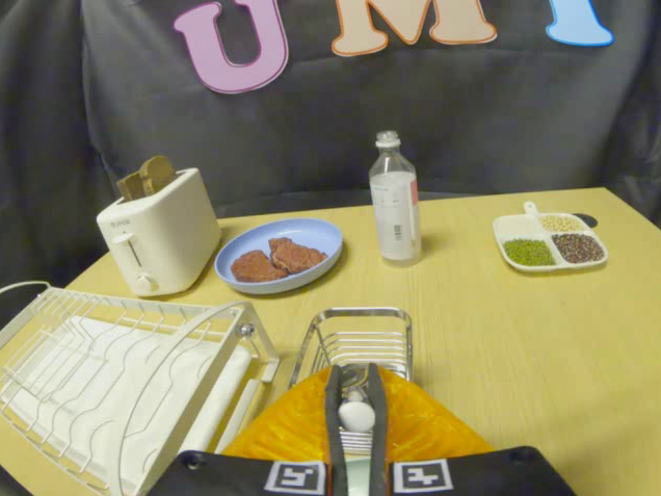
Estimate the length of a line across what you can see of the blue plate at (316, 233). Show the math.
True size ≈ 20.3 cm
Edges: (217, 274), (342, 238)
Apparent size = sqrt((342 - 217)^2 + (274 - 238)^2) = 130 px
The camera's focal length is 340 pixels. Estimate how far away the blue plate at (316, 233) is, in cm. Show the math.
Depth = focal length * true size / apparent size = 340 * 20.3 / 130 = 53.1 cm
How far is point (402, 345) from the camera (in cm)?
32.3
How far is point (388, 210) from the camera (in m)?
0.44
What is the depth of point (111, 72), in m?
0.66
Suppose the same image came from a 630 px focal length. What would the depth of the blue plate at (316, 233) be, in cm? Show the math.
Depth = focal length * true size / apparent size = 630 * 20.3 / 130 = 98.4 cm
